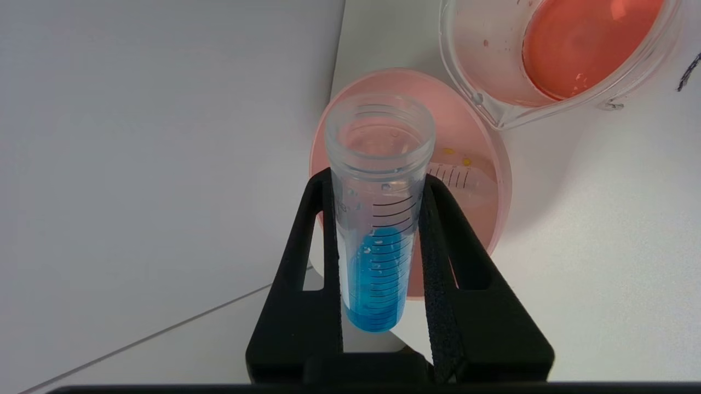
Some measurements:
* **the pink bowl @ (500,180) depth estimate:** 18 centimetres
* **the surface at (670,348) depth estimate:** 21 centimetres
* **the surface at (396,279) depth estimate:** 13 centimetres
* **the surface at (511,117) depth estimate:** 15 centimetres
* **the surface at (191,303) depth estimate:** 33 centimetres
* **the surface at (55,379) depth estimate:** 26 centimetres
